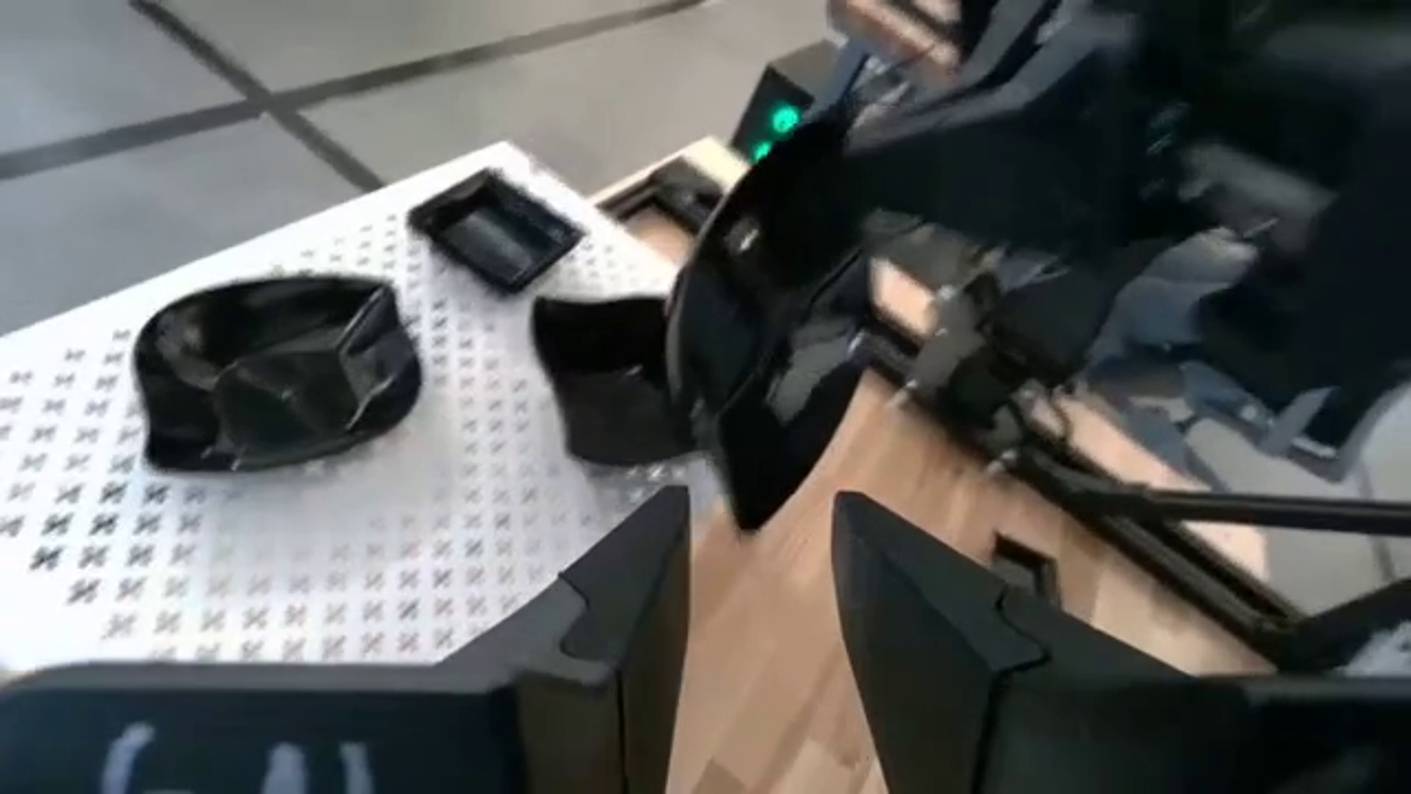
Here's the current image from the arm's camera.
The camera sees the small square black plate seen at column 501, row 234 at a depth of 356 mm.
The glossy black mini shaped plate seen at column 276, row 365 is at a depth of 260 mm.
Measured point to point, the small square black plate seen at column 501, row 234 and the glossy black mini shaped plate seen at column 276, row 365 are 131 mm apart.
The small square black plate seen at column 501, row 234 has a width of 62 mm.
